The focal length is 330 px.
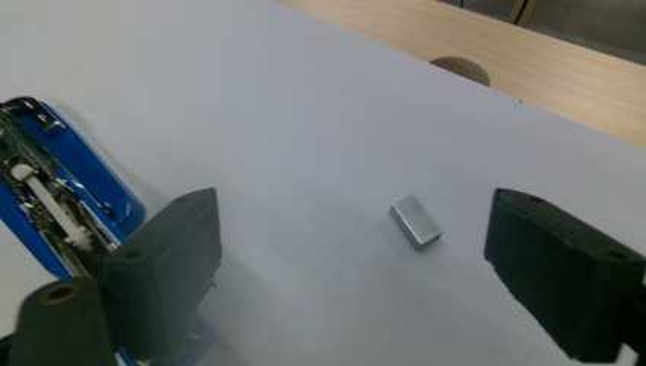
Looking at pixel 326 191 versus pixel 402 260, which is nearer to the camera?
pixel 402 260

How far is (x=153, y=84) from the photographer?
0.748 ft

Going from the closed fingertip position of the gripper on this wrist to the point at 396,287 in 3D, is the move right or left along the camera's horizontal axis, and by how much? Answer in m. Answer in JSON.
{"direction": "right", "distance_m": 0.024}

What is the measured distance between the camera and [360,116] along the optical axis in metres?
0.200

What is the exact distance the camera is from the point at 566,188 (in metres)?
0.166

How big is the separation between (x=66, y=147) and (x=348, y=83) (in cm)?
17.3

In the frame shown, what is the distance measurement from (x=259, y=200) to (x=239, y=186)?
0.015 metres

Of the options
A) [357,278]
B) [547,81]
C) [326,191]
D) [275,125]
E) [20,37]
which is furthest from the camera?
[20,37]

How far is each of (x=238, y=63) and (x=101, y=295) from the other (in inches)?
7.94

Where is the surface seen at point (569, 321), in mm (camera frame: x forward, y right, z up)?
(69, 52, -29)

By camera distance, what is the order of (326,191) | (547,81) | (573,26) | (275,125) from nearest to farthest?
(326,191), (275,125), (547,81), (573,26)

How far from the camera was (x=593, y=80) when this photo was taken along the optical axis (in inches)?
9.00

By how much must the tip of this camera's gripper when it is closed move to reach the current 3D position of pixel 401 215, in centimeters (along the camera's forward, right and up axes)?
(4.7, 2.9, -0.7)

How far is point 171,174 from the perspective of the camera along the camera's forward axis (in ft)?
0.615

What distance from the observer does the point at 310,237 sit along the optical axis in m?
0.163

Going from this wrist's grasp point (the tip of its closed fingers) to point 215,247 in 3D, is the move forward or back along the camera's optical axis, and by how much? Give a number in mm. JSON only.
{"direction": "back", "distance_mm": 20}

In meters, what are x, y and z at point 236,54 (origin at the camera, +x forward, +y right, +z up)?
(0.239, -0.061, 0.094)

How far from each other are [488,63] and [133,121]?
25.3 cm

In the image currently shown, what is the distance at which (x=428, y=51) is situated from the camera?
25.7 centimetres

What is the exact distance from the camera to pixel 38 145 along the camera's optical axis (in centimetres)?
17.2

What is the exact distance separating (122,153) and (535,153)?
237mm

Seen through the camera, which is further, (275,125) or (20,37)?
(20,37)

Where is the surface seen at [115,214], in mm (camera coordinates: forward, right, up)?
(164, -103, -15)

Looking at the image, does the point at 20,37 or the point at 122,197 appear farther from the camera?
the point at 20,37

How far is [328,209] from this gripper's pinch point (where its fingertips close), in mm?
57

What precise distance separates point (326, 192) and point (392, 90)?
0.084 m

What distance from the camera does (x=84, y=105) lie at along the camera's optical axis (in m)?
0.222
